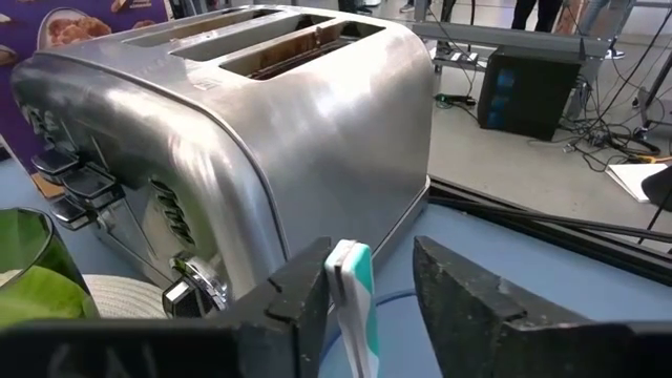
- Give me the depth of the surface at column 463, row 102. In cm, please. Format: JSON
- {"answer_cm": 257.0}
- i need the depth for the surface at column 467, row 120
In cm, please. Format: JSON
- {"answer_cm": 237.5}
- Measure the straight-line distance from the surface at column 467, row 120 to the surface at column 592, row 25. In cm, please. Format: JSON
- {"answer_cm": 86.1}
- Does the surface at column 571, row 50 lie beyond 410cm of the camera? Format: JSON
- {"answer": false}
